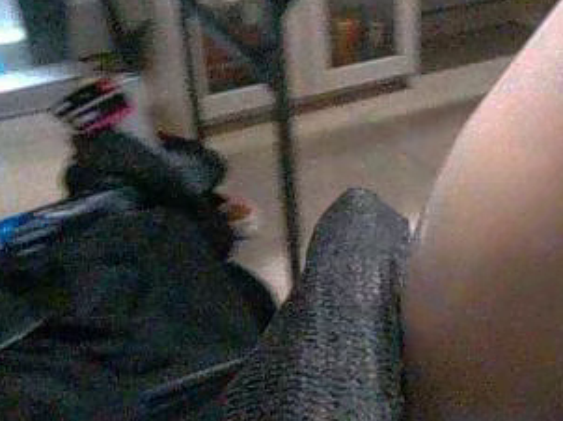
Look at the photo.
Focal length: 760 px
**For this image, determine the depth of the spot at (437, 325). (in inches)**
2.6 inches

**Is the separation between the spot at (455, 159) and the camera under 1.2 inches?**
No

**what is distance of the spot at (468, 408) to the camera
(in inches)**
2.6 inches

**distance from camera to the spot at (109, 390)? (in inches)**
35.7 inches

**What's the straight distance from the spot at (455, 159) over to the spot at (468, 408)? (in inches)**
0.9 inches

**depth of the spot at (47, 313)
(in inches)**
37.8 inches

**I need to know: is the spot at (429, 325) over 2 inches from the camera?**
Yes

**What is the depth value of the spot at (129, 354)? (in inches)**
37.2 inches

